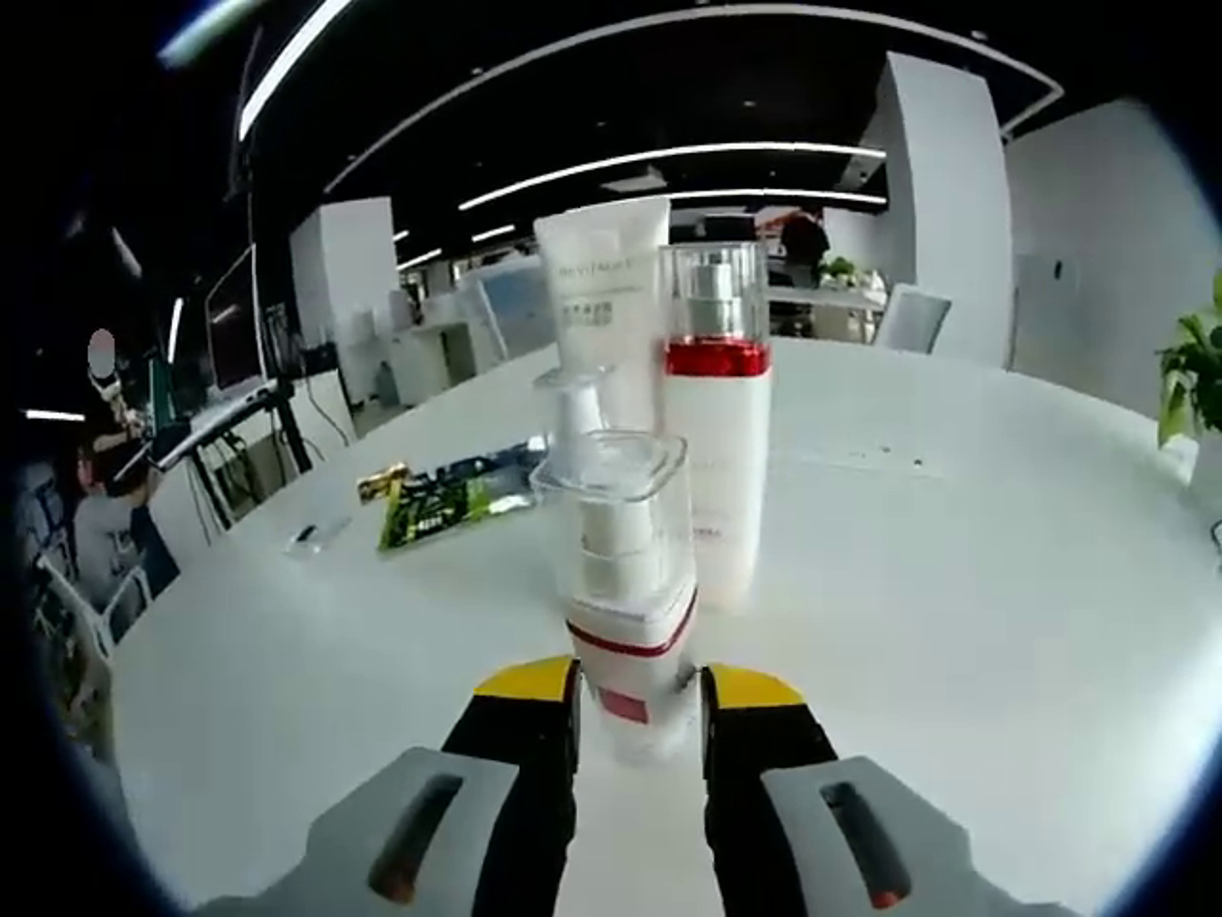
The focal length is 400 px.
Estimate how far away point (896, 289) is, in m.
1.05
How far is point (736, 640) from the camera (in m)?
0.18
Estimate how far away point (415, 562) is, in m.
0.24
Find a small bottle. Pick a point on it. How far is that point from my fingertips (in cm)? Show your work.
Where the fingertips would meet: at (670, 644), depth ≈ 12.8 cm
Small bottle: at (715, 285), depth ≈ 13.1 cm
Ahead = object depth - fingertip depth = 13.1 - 12.8 = 0.3 cm
Right of the fingertips ≈ 1.7 cm
Down from the fingertips ≈ -12.5 cm
Total distance = √(ahead² + right² + down²) = √(0.3² + 1.7² + (-12.5)²) = 12.6 cm
